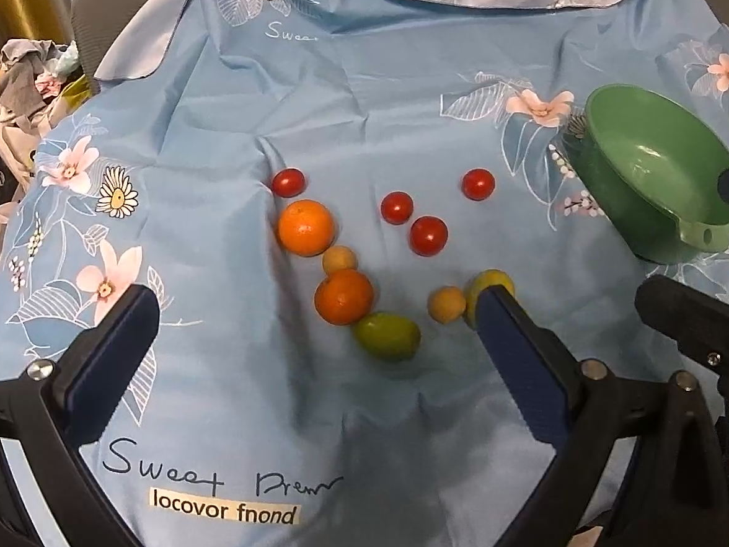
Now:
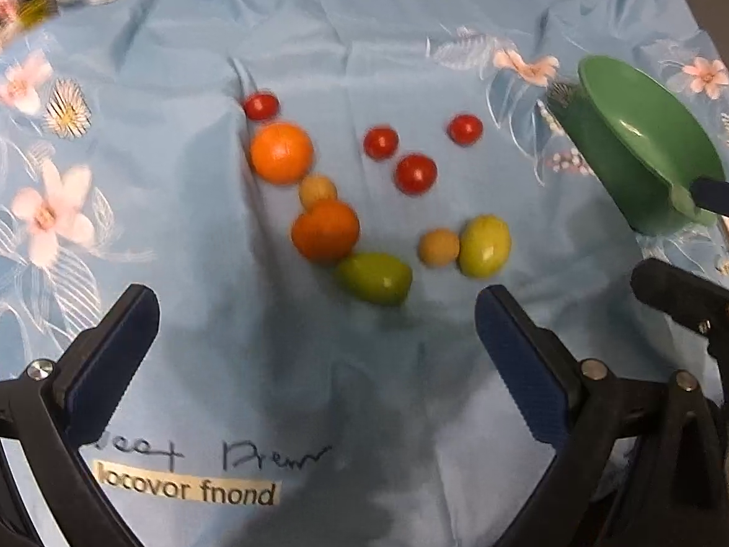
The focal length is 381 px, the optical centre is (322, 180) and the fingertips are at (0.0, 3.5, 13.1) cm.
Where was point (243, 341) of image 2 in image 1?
[272, 392]
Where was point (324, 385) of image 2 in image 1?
[339, 427]
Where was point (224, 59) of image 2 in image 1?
[252, 139]
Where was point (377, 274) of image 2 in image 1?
[388, 332]
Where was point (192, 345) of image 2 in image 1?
[232, 394]
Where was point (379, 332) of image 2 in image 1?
[391, 384]
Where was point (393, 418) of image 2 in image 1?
[401, 455]
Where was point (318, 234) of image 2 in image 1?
[335, 300]
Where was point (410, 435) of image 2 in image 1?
[414, 469]
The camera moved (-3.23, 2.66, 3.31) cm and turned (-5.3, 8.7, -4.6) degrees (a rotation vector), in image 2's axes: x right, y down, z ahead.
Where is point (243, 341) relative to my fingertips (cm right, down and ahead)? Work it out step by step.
Match in image 1: (272, 392)
Lens distortion: significant, but it mostly cancels in the depth
With the camera's turn undone = (272, 392) rotated by (5.3, -8.7, 4.6) degrees = (200, 347)
Parallax in x = 200 - 243 = -43 px
Pixels from centre = 200 - 322 = -122 px
Depth = (focal length · move right - pixels from centre · move ahead) / parallax = (381 · (-3.23) - (-122) · 3.31) / (-43) = (-1230.63 - (-403.82)) / (-43) = -826.81 / (-43) = 19.2 cm
Right of the camera ≈ -4.3 cm
Down from the camera ≈ 8.8 cm
Offset = (right, down, depth) - fingertips = (-4.3, 8.8, 19.2) - (0.0, 3.5, 13.1) = (-4.3, 5.3, 6.1) cm
Between the fingers? no
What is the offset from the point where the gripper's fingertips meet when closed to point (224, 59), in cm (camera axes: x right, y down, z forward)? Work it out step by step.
Match in image 1: (252, 139)
Lens distortion: too large to triangulate
Estimated depth ≈ 31.3 cm
Right of the camera ≈ -8.5 cm
Down from the camera ≈ -10.6 cm
Offset = (right, down, depth) - fingertips = (-8.5, -10.6, 31.3) - (0.0, 3.5, 13.1) = (-8.5, -14.1, 18.2) cm
Between the fingers? no
